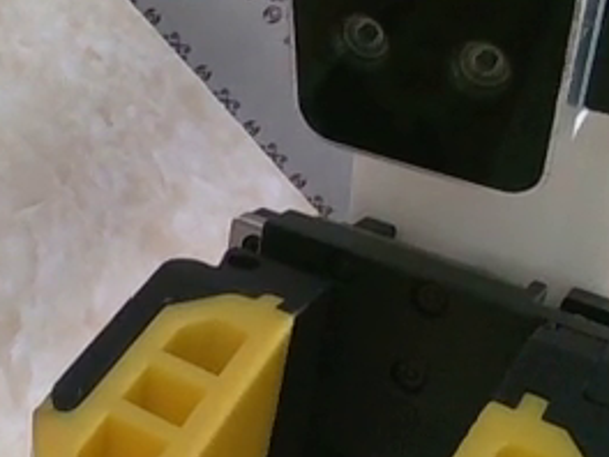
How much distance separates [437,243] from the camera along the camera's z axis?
173mm

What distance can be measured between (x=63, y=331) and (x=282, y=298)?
33.0cm

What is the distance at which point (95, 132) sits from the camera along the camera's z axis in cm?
54.9

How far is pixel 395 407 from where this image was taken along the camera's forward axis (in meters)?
0.165

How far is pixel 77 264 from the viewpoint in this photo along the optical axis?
1.590 ft

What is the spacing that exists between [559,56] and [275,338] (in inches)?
2.24

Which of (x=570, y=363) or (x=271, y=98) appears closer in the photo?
(x=570, y=363)

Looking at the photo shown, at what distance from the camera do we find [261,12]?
0.700 metres

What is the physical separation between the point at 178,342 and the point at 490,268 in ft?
0.201

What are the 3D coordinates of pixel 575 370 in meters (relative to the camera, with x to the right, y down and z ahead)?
(0.039, 0.021, 0.136)

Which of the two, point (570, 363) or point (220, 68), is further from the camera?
point (220, 68)

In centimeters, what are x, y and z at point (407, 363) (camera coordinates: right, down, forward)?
(1.8, 2.4, 16.1)

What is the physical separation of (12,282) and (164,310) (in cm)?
32.4

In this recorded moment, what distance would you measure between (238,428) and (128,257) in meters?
0.395

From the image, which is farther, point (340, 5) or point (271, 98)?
point (271, 98)

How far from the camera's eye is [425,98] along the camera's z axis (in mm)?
143

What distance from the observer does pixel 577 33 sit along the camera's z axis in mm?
127

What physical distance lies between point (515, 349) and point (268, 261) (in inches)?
1.73

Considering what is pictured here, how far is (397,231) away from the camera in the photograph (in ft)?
0.575

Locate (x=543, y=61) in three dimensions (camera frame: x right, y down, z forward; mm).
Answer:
(32, -23, 131)

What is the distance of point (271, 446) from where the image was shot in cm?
15.2
